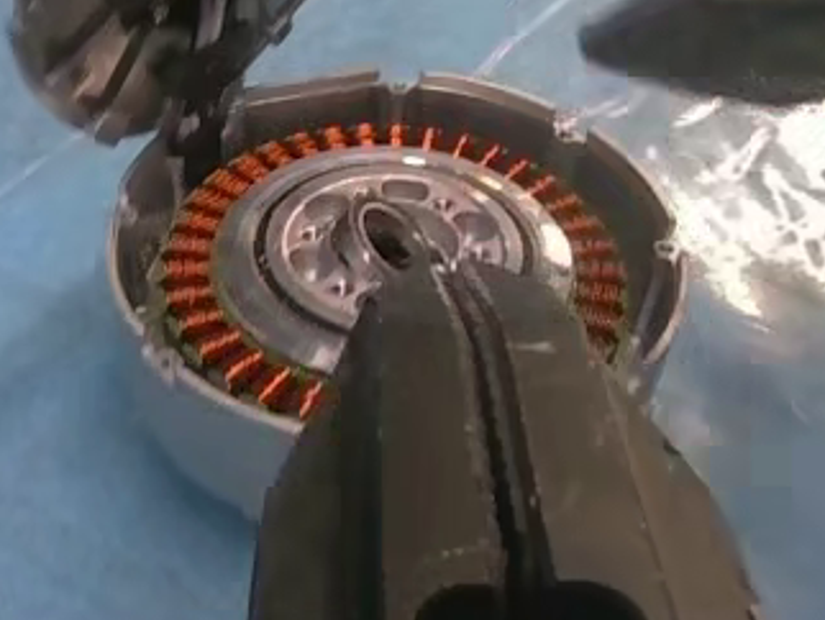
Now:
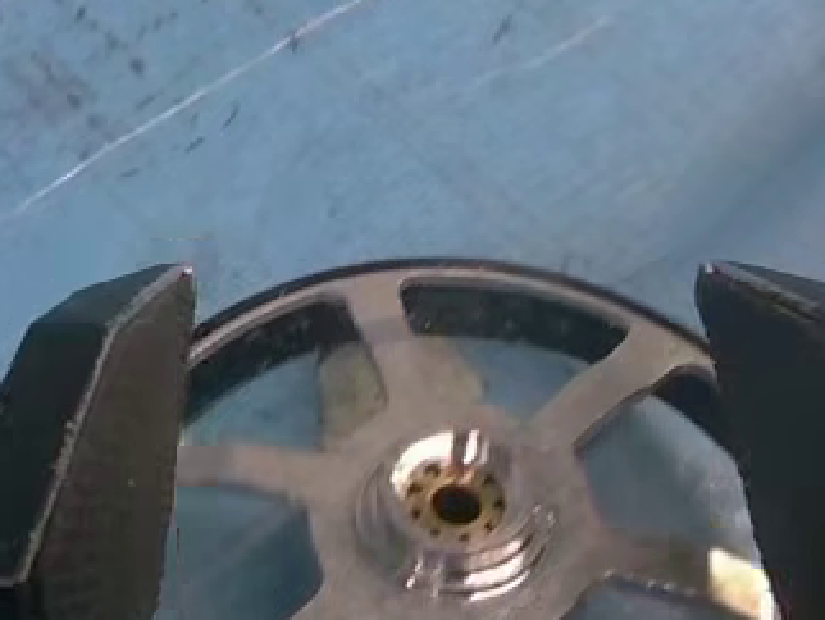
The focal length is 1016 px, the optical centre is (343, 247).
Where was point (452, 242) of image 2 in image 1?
out of view
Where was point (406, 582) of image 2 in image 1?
out of view
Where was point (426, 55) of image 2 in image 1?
out of view
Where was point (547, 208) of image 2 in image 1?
out of view
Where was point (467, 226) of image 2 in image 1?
out of view
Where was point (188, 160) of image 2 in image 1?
out of view
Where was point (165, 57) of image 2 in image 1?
out of view
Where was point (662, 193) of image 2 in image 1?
out of view
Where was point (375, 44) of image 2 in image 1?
out of view
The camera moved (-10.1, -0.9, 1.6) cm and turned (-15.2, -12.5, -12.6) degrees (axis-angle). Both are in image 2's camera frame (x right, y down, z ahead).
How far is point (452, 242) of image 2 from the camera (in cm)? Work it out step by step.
Same point in image 1: out of view, so can't triangulate
Estimated depth ≈ 15.4 cm
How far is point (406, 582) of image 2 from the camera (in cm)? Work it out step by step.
Same point in image 1: out of view, so can't triangulate
Estimated depth ≈ 9.7 cm
